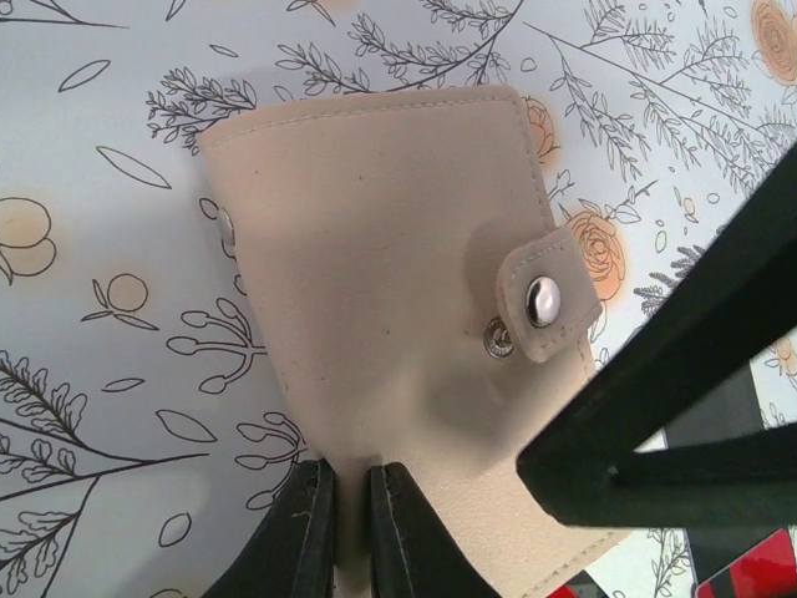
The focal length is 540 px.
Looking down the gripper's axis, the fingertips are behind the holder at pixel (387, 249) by 2.0 cm.
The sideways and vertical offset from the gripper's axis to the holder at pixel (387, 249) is 0.6 cm right and 3.8 cm up.
